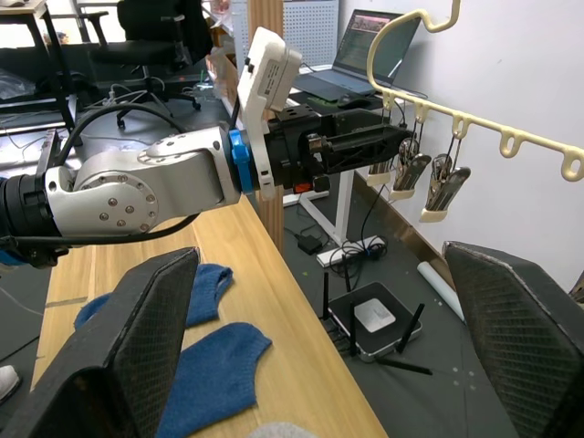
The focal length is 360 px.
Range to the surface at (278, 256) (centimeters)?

50.7

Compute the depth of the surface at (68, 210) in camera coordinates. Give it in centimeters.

23.8

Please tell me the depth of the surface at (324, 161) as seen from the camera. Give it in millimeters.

264

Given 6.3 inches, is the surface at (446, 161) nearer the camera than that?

No.

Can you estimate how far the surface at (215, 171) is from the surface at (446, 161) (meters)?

0.179

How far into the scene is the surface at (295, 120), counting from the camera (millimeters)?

257

